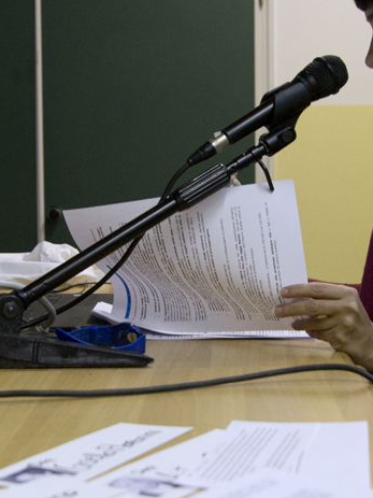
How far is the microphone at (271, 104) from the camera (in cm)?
98.7
